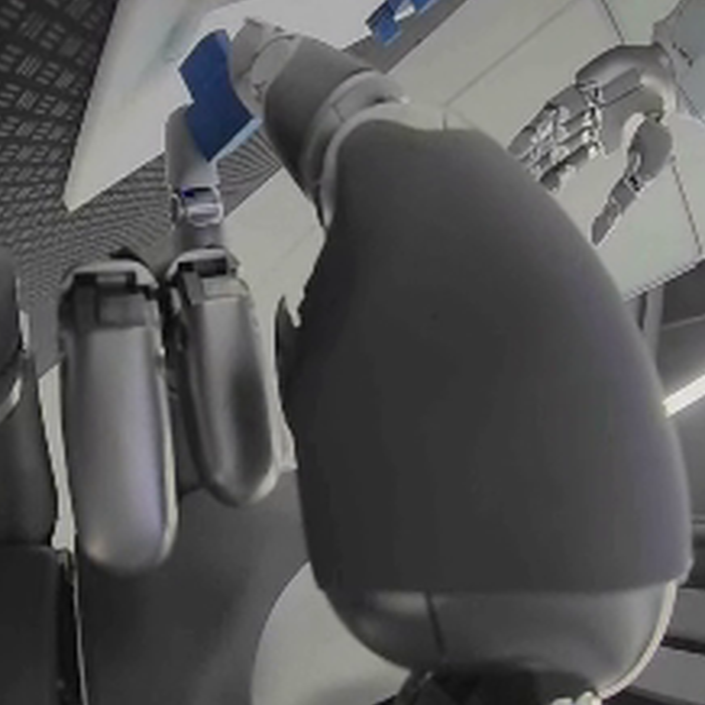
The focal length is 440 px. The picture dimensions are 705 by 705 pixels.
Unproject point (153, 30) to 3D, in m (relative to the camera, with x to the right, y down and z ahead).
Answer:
(-0.051, -0.065, 0.091)

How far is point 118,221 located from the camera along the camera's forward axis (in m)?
0.25

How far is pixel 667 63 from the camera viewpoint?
31.2cm

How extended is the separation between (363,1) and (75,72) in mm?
169

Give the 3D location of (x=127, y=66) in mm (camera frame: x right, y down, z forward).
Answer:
(-61, -60, 97)

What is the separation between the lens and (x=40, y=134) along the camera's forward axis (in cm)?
9.9

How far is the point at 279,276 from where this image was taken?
1.67 m

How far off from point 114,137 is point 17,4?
0.08 metres

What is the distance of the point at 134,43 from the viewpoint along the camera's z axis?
89 millimetres

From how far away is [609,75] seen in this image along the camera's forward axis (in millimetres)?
339

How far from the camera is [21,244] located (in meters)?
0.15

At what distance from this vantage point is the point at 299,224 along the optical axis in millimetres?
1669

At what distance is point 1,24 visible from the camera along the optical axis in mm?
55

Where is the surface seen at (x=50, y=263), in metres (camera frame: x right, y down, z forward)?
(-0.169, -0.033, 0.206)
